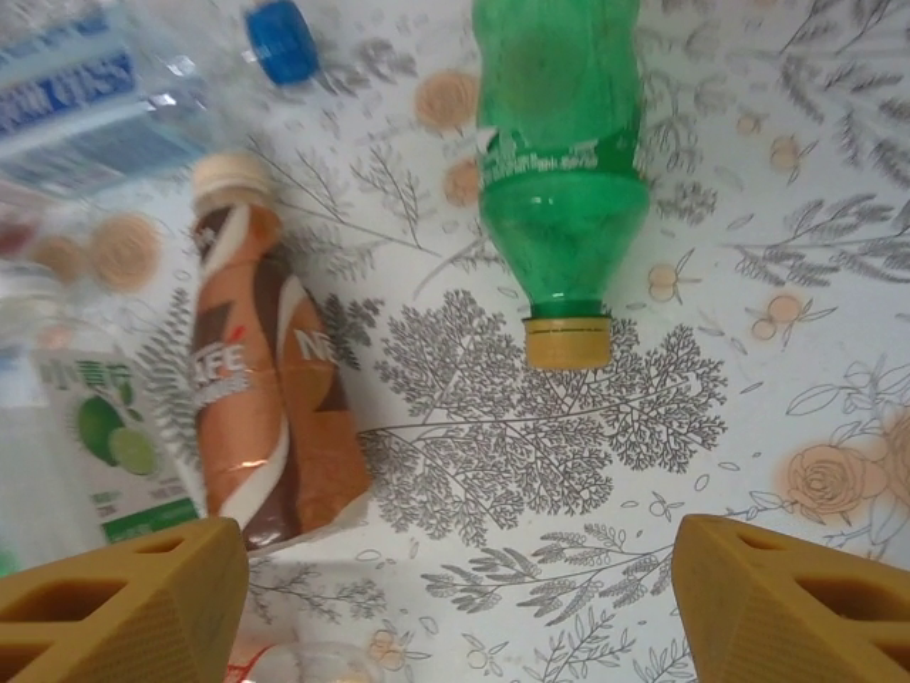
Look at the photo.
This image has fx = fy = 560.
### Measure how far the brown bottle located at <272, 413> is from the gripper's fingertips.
12.1 cm

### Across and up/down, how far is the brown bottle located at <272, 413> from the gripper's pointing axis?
left 6.5 cm and down 3.8 cm

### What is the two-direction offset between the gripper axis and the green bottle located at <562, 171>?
right 3.3 cm and up 4.1 cm

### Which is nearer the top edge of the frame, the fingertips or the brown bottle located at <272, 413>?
the brown bottle located at <272, 413>

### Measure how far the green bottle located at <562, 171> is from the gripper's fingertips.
12.6 cm

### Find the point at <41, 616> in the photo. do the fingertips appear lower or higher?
higher

